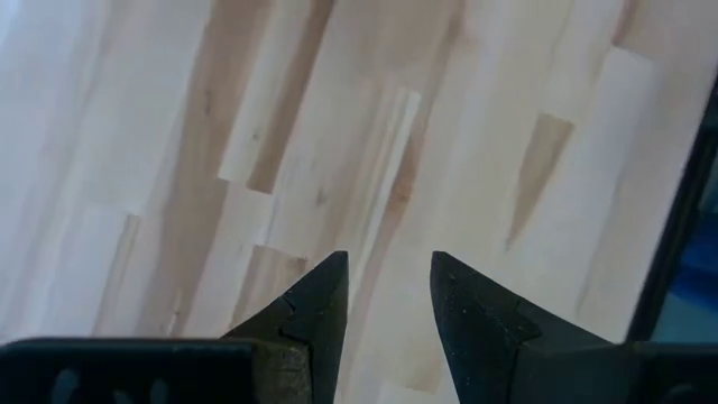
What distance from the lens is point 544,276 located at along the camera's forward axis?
0.976 ft

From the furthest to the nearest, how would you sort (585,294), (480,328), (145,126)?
1. (585,294)
2. (145,126)
3. (480,328)

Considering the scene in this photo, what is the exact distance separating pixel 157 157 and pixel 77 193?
6.7 cm

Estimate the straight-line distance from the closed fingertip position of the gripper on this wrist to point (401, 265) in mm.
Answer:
185

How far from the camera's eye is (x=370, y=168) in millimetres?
288

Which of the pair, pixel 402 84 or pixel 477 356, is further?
pixel 402 84

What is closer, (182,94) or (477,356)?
(477,356)

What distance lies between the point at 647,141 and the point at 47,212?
483 mm

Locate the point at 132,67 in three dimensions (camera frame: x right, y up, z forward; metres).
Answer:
(-0.175, 0.105, 0.275)

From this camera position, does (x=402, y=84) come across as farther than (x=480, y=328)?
Yes

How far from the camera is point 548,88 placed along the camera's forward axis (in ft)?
0.959

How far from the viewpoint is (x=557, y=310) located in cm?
29.9

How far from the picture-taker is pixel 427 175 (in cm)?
29.0

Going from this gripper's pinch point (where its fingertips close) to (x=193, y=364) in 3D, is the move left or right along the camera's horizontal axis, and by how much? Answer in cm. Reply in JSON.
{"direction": "left", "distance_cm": 2.6}

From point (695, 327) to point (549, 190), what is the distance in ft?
0.568

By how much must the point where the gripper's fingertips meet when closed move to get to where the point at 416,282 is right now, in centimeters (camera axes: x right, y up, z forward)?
(3.4, -4.3, 18.3)

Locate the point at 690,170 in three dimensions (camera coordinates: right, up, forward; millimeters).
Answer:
(275, 29, 300)

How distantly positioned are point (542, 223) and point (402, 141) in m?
0.133

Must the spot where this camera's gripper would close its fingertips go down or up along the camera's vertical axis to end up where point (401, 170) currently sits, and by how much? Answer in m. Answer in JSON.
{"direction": "up", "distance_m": 0.047}

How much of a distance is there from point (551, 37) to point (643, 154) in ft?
0.405

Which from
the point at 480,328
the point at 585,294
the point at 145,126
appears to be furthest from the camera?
the point at 585,294

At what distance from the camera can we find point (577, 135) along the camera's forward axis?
0.968 feet

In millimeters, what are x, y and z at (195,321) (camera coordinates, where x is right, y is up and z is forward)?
(-131, -92, 285)

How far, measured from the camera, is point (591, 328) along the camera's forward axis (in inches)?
11.85

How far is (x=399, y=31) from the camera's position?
11.23 inches

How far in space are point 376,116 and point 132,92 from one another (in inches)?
7.40

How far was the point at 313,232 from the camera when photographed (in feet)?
0.941
